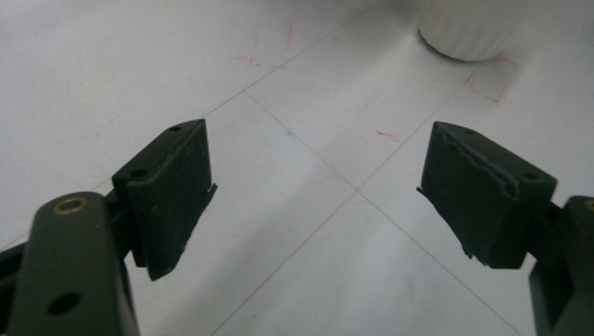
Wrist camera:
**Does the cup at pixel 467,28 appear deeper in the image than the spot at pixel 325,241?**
Yes.

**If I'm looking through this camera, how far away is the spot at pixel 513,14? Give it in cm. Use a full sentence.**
From the viewpoint of this photo, the spot at pixel 513,14 is 17.3 cm away.

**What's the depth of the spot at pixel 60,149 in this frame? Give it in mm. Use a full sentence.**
The camera is separated from the spot at pixel 60,149 by 161 mm.

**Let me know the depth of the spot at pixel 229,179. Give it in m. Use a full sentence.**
The spot at pixel 229,179 appears at a camera distance of 0.159 m.

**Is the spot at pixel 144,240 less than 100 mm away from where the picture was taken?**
Yes.

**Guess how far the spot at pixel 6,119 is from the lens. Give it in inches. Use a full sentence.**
In camera coordinates, the spot at pixel 6,119 has a depth of 6.6 in.

